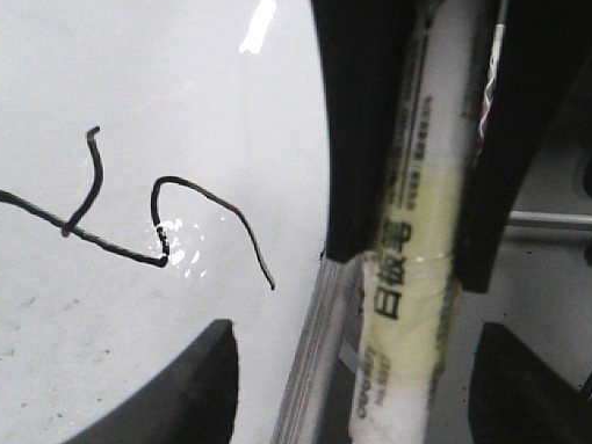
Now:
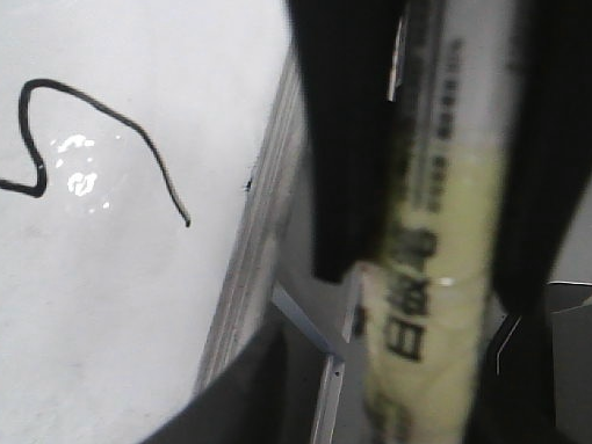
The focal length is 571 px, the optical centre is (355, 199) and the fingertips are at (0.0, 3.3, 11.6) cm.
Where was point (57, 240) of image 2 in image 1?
[174, 301]
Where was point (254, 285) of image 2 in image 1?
[325, 340]
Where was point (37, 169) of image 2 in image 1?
[163, 246]
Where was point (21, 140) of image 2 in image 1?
[152, 224]
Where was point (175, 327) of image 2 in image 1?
[262, 373]
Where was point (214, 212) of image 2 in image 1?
[294, 278]
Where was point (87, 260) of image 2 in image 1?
[196, 317]
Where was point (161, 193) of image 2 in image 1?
[253, 262]
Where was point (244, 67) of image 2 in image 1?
[319, 156]
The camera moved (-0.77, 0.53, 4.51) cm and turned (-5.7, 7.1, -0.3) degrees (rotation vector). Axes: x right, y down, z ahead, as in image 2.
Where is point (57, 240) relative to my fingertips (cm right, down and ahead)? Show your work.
In image 1: (174, 301)
Lens distortion: small
Without the rotation = (174, 301) rotated by (5.7, -7.1, 0.3) degrees = (95, 246)
Shift in x = 95 - 57 = 38 px
Pixels from centre = 95 - 355 = -260 px
Depth = (focal length * move right - pixels from centre * move ahead) / shift = (571 * (-0.77) - (-260) * 4.51) / 38 = (-439.67 - (-1172.6)) / 38 = 732.93 / 38 = 19.3 cm
Right of the camera = (x - centre x) * depth / focal length = (57 - 355) * 19.3 / 571 = -10.1 cm
Down from the camera = (y - centre y) * depth / focal length = (240 - 199) * 19.3 / 571 = 1.4 cm
From the fingertips = (right, down, depth) - fingertips = (-10.1, 1.4, 19.3) - (0.0, 3.3, 11.6) = (-10.1, -1.9, 7.7) cm
Would closing now pinch that exact spot? no
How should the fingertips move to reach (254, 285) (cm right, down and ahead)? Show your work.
In image 1: (325, 340)
Lens distortion: small
Without the rotation = (325, 340) rotated by (5.7, -7.1, 0.3) degrees = (254, 282)
Shift in y = 282 - 285 = -3 px, too small to triangulate
Estimated depth: about 22.9 cm
Right of the camera = (x - centre x) * depth / focal length = (254 - 355) * 22.9 / 571 = -4.1 cm
Down from the camera = (y - centre y) * depth / focal length = (285 - 199) * 22.9 / 571 = 3.4 cm
From the fingertips = (right, down, depth) - fingertips = (-4.1, 3.4, 22.9) - (0.0, 3.3, 11.6) = (-4.1, 0.1, 11.3) cm
Would closing now pinch that exact spot? no
